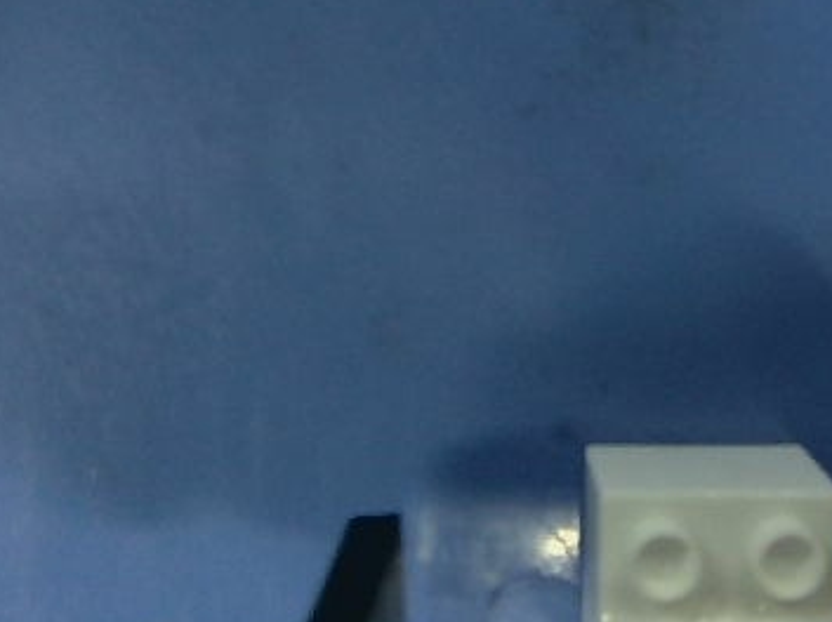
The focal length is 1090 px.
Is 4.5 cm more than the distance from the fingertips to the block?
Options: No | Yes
Yes
